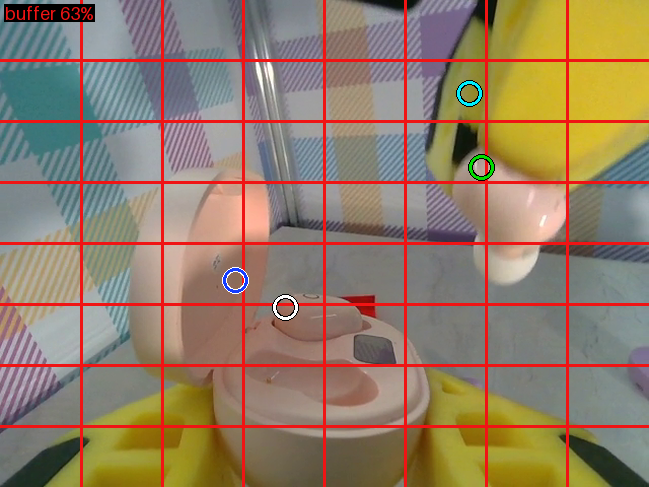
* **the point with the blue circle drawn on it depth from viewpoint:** 3.6 in
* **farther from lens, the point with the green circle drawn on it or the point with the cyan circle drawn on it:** the point with the cyan circle drawn on it
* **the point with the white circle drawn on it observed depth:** 3.5 in
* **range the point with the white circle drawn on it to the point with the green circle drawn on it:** 1.9 in
